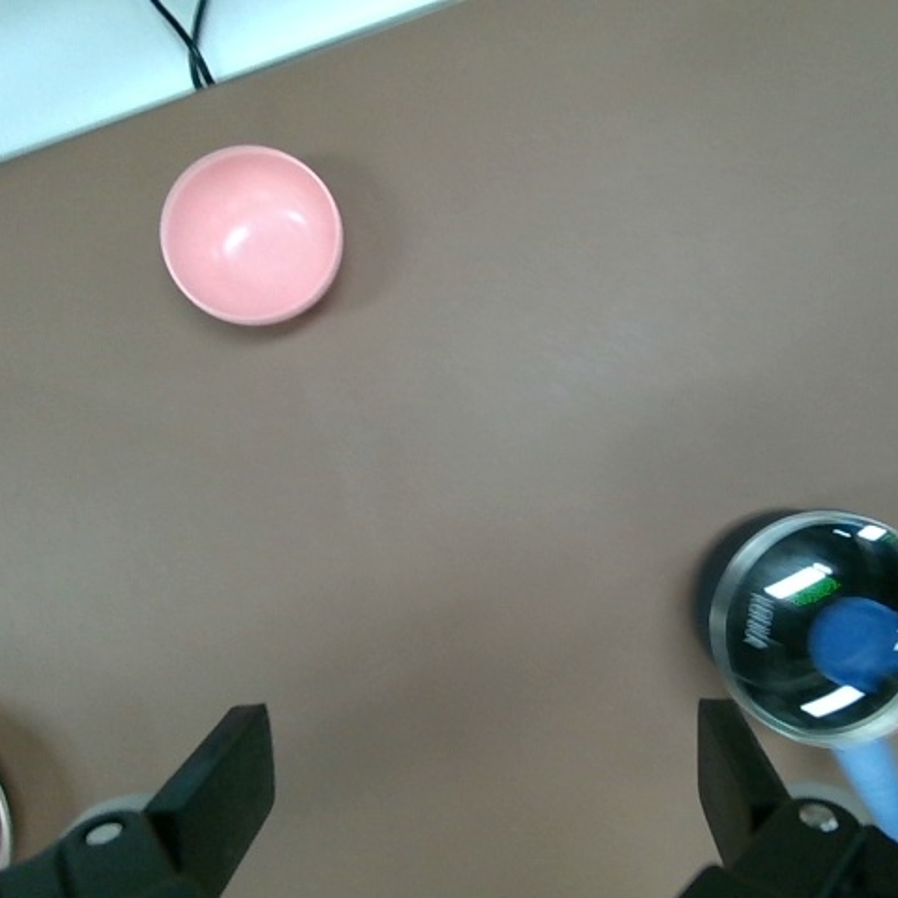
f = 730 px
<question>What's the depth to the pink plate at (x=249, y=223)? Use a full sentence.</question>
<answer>The distance from the camera to the pink plate at (x=249, y=223) is 604 mm.</answer>
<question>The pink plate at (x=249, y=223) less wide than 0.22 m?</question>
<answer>Yes.</answer>
